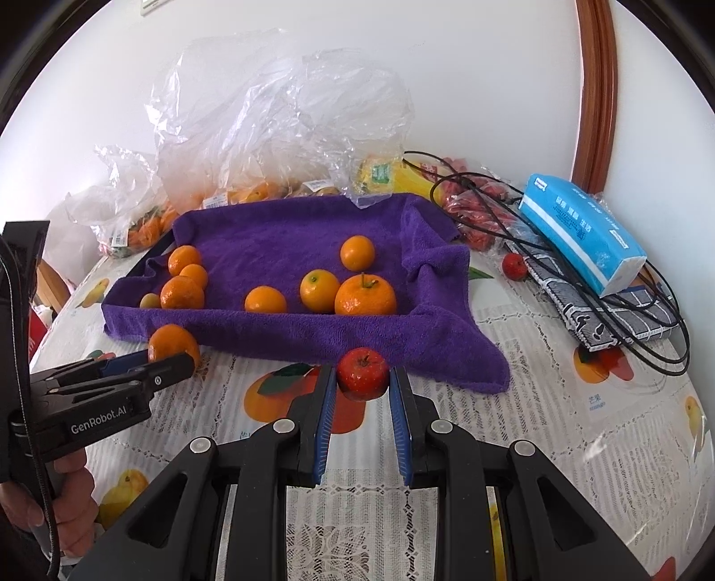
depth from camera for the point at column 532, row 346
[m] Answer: approx. 0.186 m
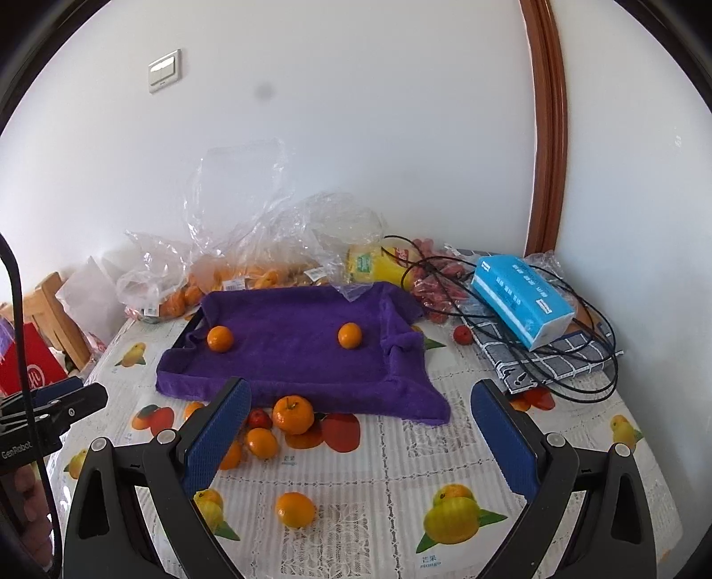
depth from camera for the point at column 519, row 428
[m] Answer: approx. 0.070 m
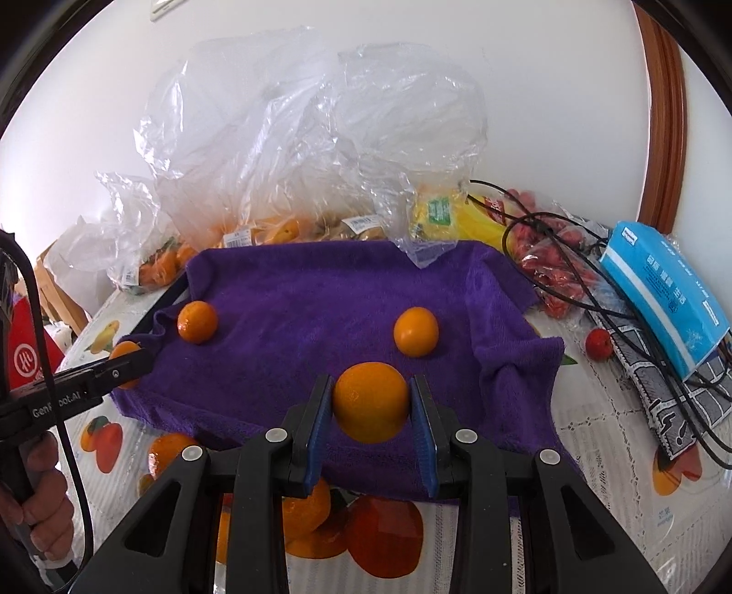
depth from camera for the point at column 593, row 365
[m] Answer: approx. 0.173 m
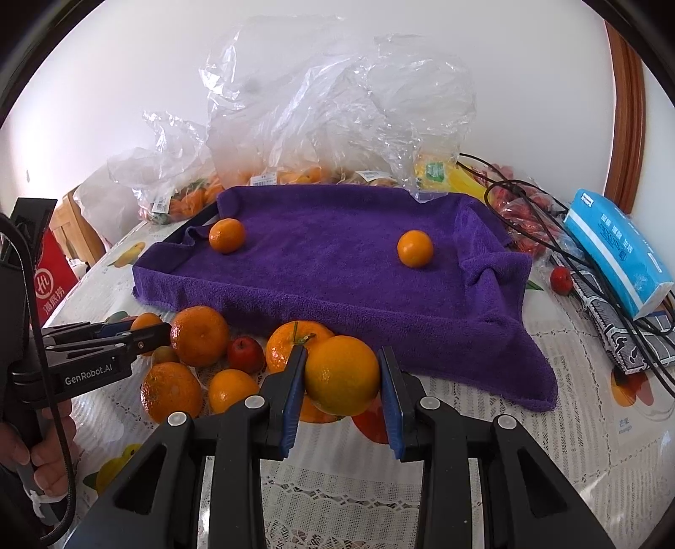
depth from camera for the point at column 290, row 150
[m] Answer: approx. 0.302 m
